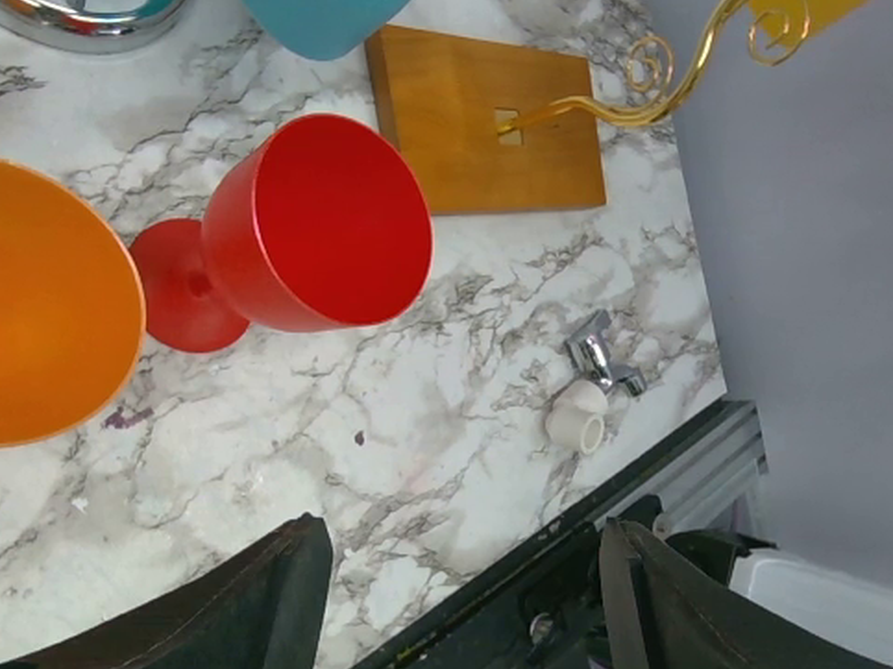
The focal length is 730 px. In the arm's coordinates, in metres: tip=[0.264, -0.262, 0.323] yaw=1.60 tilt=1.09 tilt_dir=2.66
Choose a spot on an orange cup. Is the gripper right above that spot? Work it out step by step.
Orange cup: pixel (19, 287)
Spot straight below the gripper: (77, 487)
Error right in the picture ≈ -0.044 m
Error up in the picture ≈ 0.080 m
Picture right, in the arm's axes = (cos(yaw), sin(yaw)) = (cos(1.60), sin(1.60)) = (-0.029, 1.000)
Picture up, in the arm's axes = (-sin(yaw), cos(yaw)) = (-1.000, -0.029)
Move = error right * picture right + error up * picture up = -0.044 * (-0.029, 1.000) + 0.080 * (-1.000, -0.029) = (-0.079, -0.046) m
Goal = tip + move = (0.264, -0.262) + (-0.079, -0.046) = (0.185, -0.308) m
Distance to move = sqrt((-0.079)^2 + (-0.046)^2) = 0.091 m
Lined up (within 0.02 m)? 0.091 >= 0.02, so no
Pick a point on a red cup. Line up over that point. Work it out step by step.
Red cup: pixel (311, 241)
Spot straight below the gripper: (77, 487)
Error right in the picture ≈ 0.068 m
Error up in the picture ≈ 0.115 m
Picture right, in the arm's axes = (cos(yaw), sin(yaw)) = (cos(1.60), sin(1.60)) = (-0.029, 1.000)
Picture up, in the arm's axes = (-sin(yaw), cos(yaw)) = (-1.000, -0.029)
Move = error right * picture right + error up * picture up = 0.068 * (-0.029, 1.000) + 0.115 * (-1.000, -0.029) = (-0.117, 0.065) m
Goal = tip + move = (0.264, -0.262) + (-0.117, 0.065) = (0.147, -0.197) m
Distance to move = sqrt((-0.117)^2 + 0.065^2) = 0.134 m
Lined up before moving (within 0.02 m)? 0.134 >= 0.02, so no
